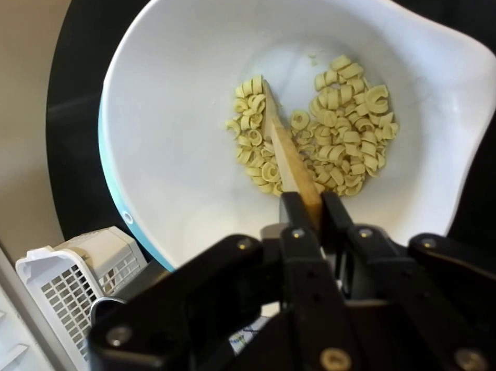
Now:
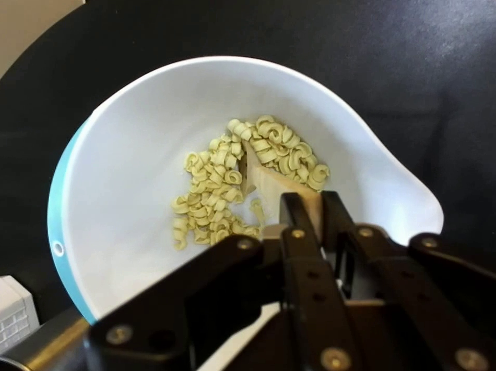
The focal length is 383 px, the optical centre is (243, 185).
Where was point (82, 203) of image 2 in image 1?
[136, 156]
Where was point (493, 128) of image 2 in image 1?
out of view
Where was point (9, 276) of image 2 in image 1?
[114, 226]
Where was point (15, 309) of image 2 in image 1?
[124, 254]
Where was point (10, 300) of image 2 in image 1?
[117, 247]
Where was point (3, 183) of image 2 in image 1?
[86, 145]
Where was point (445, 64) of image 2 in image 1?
out of view
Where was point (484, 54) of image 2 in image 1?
out of view
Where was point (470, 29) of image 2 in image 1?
out of view
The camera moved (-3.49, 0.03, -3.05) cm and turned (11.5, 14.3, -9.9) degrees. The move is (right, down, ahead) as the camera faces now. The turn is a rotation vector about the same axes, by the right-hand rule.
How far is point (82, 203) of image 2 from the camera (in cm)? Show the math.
Same point in image 1: (136, 156)
Lens distortion: small
With the camera's turn undone = (136, 156) rotated by (-11.5, -14.3, 9.9) degrees = (24, 205)
Parallax in x = 24 - 82 = -58 px
Pixels from centre = 24 - 243 = -219 px
Depth = (focal length * move right - pixels from centre * move ahead) / parallax = (383 * (-3.49) - (-219) * (-3.05)) / (-58) = (-1336.67 - 667.95) / (-58) = -2004.62 / (-58) = 34.6 cm
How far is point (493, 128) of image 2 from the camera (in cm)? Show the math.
Same point in image 1: out of view, so can't triangulate
Estimated depth ~ 37.7 cm
